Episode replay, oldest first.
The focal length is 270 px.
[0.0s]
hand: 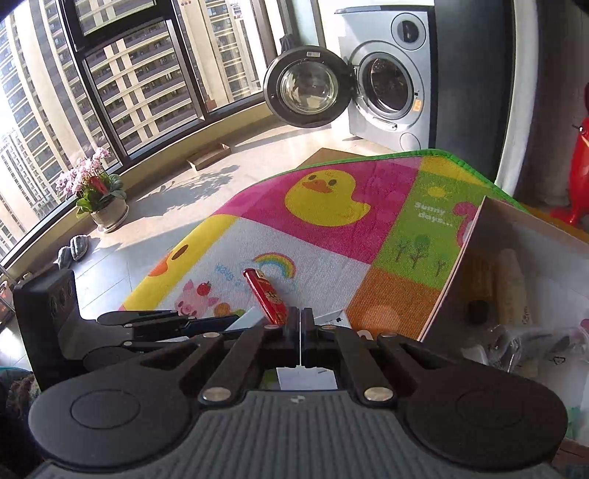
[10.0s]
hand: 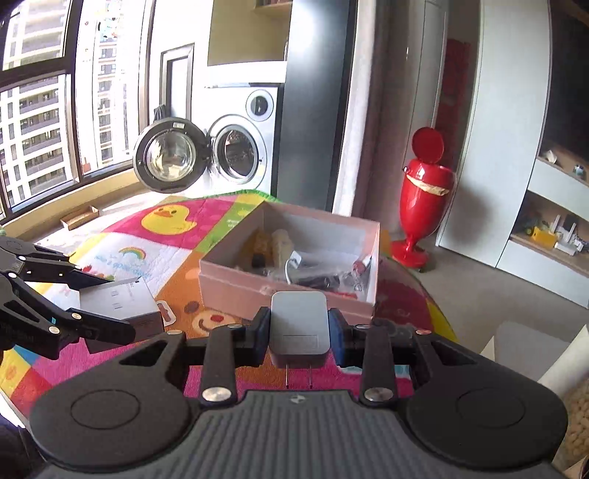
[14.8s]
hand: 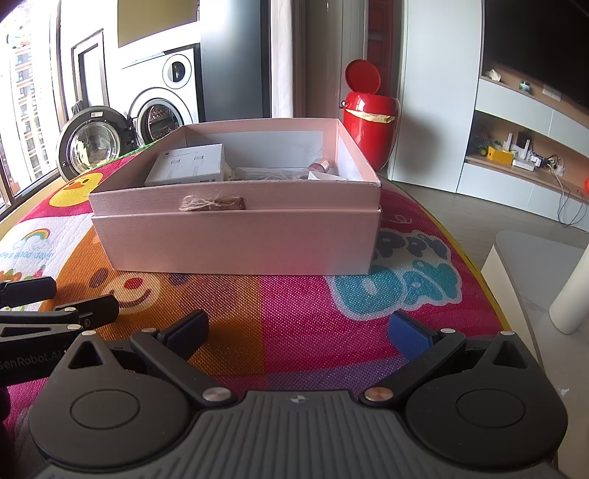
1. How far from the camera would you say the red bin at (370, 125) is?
About 104 centimetres
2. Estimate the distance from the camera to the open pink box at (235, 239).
About 17 centimetres
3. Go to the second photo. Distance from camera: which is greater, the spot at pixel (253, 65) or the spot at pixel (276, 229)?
The spot at pixel (253, 65)
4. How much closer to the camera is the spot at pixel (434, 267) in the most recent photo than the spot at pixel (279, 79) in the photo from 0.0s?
111 centimetres
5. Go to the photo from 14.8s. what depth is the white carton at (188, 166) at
About 22 centimetres
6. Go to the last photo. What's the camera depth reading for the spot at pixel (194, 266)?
About 18 centimetres
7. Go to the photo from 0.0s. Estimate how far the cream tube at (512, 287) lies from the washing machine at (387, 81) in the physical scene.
About 142 centimetres
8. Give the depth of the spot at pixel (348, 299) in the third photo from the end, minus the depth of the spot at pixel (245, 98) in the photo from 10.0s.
-109 centimetres
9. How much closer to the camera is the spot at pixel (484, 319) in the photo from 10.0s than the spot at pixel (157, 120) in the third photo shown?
23 centimetres
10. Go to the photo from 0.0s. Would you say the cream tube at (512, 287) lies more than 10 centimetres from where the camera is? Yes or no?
Yes
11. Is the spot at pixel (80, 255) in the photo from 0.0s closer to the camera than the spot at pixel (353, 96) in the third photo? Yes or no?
No
